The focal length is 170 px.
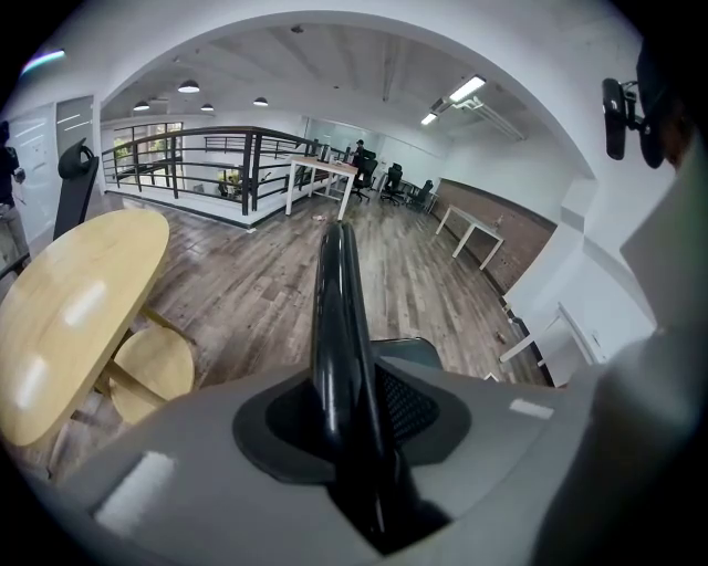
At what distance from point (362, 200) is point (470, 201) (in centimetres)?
282.3

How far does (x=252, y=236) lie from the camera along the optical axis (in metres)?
1.52

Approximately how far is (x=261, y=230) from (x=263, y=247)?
1.097ft

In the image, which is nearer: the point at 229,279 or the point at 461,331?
the point at 229,279

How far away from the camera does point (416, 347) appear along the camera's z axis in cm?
59.8

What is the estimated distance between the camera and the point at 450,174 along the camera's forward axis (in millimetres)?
4571

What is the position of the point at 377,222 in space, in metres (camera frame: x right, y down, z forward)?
(0.525, -1.013, 2.884)

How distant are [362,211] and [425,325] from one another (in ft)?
8.46

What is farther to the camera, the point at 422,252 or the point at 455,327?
the point at 422,252

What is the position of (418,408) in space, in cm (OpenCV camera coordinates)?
(3.3, 6.1, 6.4)

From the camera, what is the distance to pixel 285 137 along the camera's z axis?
5.386 ft

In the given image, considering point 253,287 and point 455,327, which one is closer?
point 253,287

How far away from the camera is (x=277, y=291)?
3.637 ft

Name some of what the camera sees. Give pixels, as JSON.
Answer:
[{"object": "railing", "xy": [199, 166]}]

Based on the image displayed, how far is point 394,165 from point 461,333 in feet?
15.16

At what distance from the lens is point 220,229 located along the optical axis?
1.46 m

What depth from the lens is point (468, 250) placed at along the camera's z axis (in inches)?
130.49

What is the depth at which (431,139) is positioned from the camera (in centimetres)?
453.7
